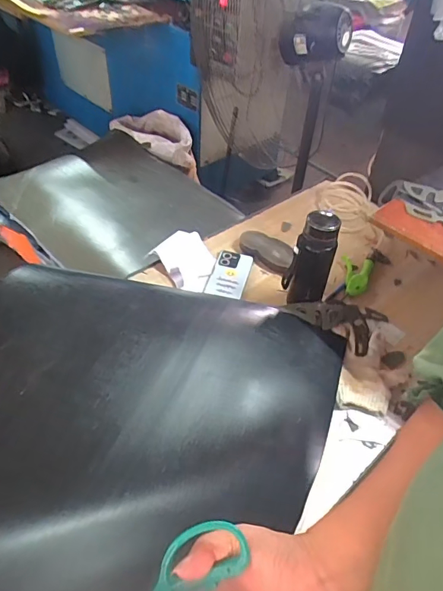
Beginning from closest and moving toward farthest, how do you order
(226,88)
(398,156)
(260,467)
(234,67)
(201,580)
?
(201,580)
(260,467)
(398,156)
(234,67)
(226,88)

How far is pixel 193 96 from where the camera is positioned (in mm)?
2036

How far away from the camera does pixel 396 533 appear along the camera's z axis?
0.914 ft

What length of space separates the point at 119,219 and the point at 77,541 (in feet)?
3.668

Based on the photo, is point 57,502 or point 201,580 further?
point 57,502

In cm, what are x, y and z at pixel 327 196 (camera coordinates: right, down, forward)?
(31.1, -29.0, 128.1)

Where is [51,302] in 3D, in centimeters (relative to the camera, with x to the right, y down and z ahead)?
(-27.6, 1.1, 72.9)

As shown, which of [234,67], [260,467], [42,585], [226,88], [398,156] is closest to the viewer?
[42,585]

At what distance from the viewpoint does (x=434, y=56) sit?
0.975m

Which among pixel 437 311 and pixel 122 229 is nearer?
pixel 437 311

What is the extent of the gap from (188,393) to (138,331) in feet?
0.444

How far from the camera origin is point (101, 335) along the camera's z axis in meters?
0.720

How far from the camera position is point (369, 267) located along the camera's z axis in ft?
3.419

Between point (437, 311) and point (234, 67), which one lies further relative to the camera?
point (234, 67)

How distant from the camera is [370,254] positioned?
108.2 cm

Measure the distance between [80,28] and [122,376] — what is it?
160.2 cm

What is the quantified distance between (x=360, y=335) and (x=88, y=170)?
50.54 inches

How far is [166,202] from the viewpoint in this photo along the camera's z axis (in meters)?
1.535

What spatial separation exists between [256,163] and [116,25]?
901mm

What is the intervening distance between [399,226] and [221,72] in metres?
1.255

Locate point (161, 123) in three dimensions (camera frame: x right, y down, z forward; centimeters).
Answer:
(-29.5, -84.1, 214.5)

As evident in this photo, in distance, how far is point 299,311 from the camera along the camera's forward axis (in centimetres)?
90.1

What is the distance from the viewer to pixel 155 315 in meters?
0.792
